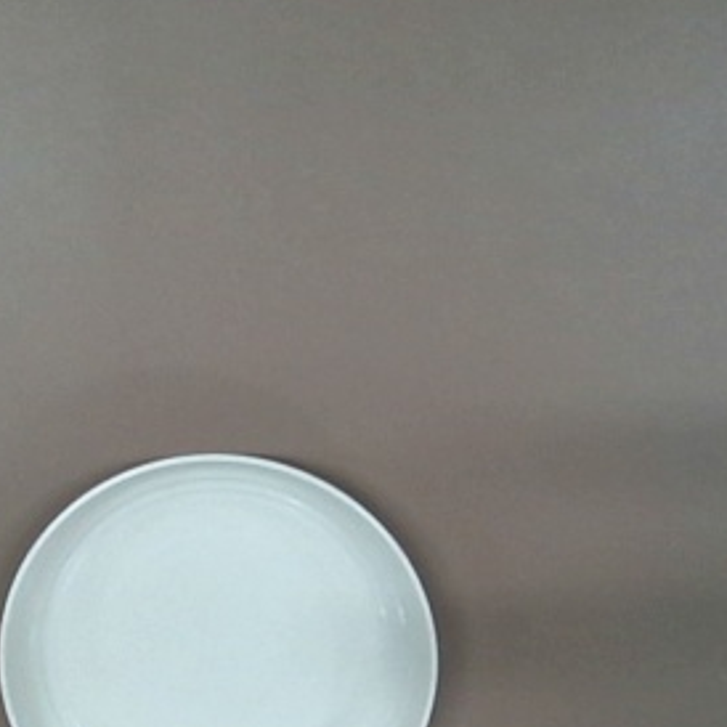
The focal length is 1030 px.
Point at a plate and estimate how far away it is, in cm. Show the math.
Pixel: (221, 638)
Edge pixels: (1, 659), (436, 659)
Size in the image = 436 − 1 = 435 px
Actual size ≈ 19.9 cm
Depth = focal length × actual size ÷ size in the image = 1030 × 19.9 ÷ 435 = 47.1 cm
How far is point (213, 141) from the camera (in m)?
0.436
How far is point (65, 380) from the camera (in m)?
0.461
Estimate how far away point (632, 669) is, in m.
0.487
